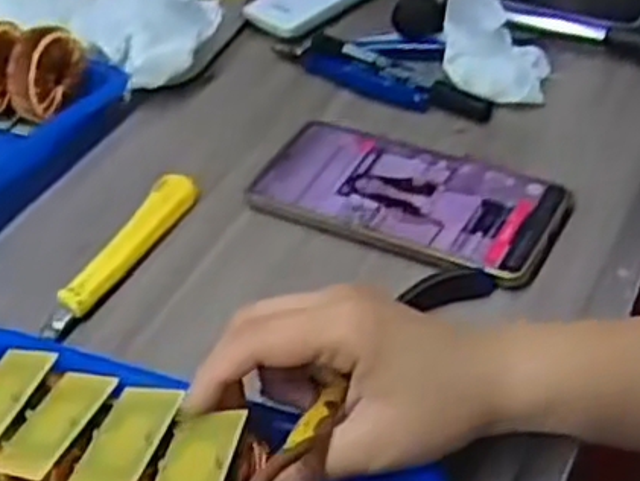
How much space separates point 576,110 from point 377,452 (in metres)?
0.323

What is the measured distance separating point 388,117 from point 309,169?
0.245ft

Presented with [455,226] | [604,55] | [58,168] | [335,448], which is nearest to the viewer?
[335,448]

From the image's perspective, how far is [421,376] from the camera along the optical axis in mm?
373

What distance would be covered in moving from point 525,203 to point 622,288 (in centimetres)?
7.0

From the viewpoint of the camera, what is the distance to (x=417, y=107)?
2.032 feet

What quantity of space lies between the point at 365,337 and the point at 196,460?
0.076 meters

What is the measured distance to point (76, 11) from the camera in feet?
2.240

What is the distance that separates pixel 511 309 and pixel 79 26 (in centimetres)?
36.3

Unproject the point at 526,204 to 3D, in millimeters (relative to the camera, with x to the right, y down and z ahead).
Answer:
(111, -19, 535)

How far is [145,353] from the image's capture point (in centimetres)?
49.8

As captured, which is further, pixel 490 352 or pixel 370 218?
pixel 370 218

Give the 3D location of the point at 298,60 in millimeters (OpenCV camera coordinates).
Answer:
(-14, -121, 671)

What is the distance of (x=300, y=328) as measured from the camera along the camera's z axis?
1.212 feet

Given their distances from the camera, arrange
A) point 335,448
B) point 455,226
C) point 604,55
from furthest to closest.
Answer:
1. point 604,55
2. point 455,226
3. point 335,448

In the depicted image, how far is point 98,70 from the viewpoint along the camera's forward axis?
25.08 inches

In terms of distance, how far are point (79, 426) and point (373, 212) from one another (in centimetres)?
21.6

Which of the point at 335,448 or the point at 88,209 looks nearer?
the point at 335,448

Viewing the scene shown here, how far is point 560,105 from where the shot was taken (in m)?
0.619

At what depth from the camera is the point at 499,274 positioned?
0.499m

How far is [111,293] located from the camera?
51.4 centimetres

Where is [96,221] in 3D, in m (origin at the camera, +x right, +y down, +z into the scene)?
(-0.124, -0.011, 0.553)

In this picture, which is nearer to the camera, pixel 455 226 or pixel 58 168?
pixel 455 226
